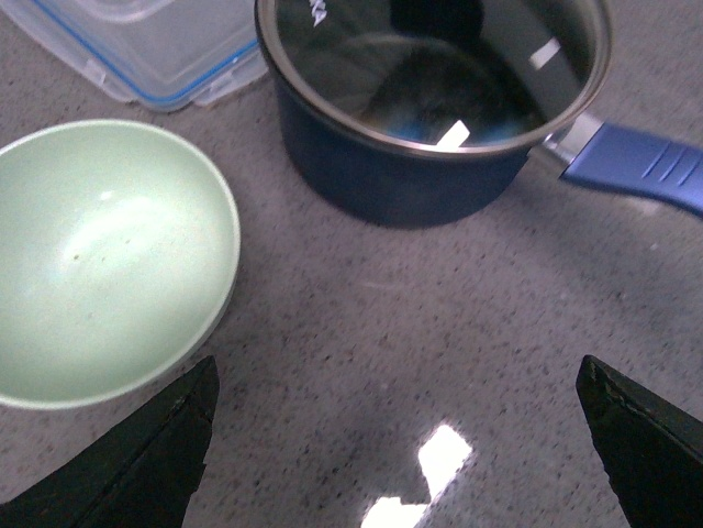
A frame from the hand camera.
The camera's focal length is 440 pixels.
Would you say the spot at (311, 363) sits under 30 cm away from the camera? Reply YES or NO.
YES

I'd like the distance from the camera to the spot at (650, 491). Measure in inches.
3.1

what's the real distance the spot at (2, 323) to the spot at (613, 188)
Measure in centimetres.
28.9

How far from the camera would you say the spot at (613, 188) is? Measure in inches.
7.7

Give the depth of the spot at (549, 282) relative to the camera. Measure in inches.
10.2

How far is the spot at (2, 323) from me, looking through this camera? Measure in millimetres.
202

